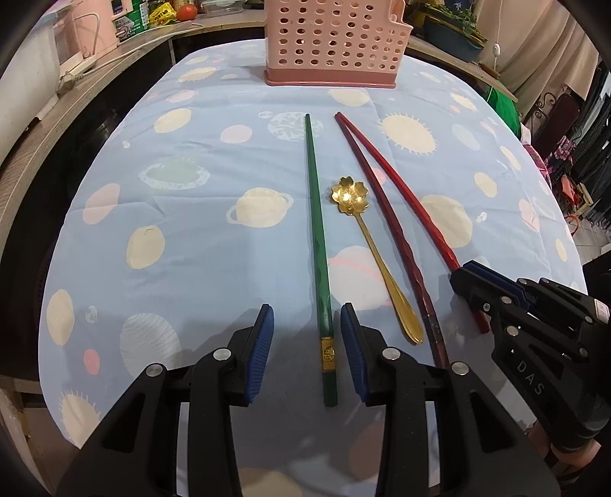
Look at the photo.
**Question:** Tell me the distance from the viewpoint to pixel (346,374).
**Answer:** about 117 mm

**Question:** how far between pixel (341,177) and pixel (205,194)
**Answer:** about 100 mm

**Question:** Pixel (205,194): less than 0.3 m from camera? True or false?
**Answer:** true

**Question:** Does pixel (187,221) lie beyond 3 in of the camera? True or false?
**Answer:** true

